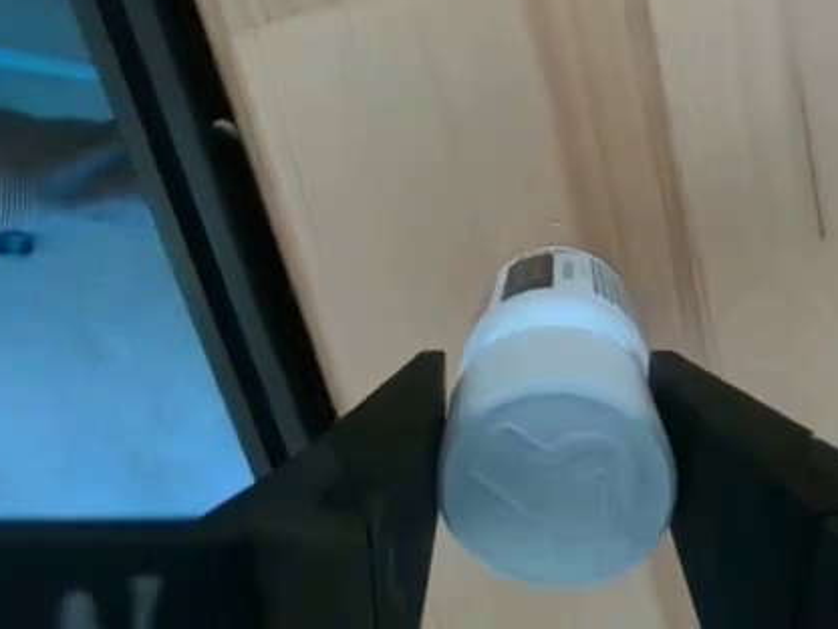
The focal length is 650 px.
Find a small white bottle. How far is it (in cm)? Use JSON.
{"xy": [556, 484], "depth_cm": 8.0}
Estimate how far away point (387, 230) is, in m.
0.145
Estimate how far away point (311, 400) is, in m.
0.159
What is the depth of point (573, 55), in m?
0.128
